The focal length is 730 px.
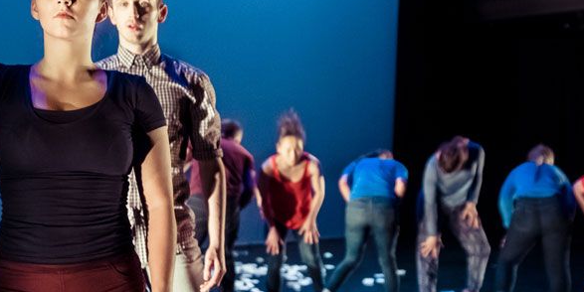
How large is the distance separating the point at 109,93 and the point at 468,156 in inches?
142

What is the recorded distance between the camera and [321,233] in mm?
8789

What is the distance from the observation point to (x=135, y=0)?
1.95 m

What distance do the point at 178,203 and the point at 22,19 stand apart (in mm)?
5130

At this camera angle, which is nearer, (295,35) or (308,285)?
(308,285)

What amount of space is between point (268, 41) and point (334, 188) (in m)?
2.00

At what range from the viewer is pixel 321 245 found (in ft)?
28.0

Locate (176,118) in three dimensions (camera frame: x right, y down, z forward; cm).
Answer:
(-32, -8, 202)

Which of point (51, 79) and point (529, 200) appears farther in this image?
point (529, 200)

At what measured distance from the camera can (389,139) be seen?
9.27 metres

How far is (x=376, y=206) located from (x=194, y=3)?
3775 mm

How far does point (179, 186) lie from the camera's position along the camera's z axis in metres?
2.02

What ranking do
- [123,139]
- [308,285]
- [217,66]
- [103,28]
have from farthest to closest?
1. [217,66]
2. [308,285]
3. [103,28]
4. [123,139]

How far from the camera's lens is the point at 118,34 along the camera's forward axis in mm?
2074

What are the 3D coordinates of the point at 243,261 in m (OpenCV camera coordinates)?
(-0.49, 1.17, 7.31)

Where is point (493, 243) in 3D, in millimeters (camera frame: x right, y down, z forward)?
(2633, 1278, 9489)

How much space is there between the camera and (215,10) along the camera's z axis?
770cm

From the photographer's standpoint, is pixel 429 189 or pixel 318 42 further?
pixel 318 42

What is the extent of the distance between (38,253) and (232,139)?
12.2 ft

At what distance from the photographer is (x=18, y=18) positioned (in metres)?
6.49

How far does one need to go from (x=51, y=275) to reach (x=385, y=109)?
8.15m

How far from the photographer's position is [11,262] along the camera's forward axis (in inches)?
50.1

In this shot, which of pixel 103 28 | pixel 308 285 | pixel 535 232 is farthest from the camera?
pixel 308 285
